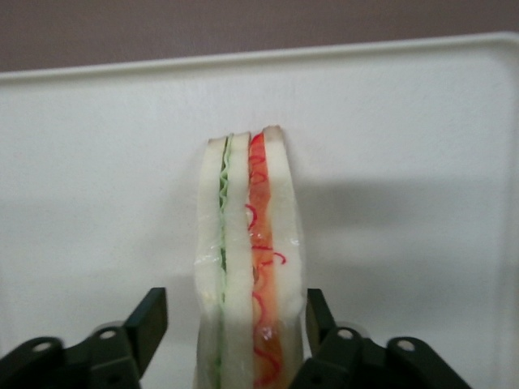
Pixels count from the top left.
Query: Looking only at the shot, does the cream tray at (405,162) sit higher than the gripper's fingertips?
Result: yes
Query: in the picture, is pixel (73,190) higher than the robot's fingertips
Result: yes
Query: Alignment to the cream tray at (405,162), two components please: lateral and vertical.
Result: 102 mm right; 69 mm up
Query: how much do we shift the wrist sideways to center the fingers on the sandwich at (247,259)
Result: 6 mm right
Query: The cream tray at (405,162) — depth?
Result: about 196 mm
